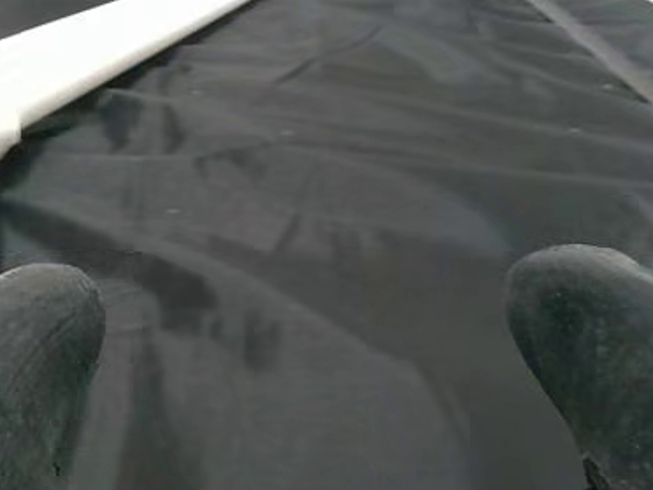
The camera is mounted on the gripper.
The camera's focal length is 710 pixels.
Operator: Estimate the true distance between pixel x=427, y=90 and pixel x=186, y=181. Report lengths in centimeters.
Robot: approx. 15.6 centimeters
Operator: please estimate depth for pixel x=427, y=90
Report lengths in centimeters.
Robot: approx. 37.8 centimeters
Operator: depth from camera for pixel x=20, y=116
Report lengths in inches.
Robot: approx. 11.1 inches
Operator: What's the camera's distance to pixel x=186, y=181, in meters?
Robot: approx. 0.284 meters
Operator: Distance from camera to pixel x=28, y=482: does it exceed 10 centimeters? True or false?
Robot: false
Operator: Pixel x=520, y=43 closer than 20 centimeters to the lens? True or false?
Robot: false
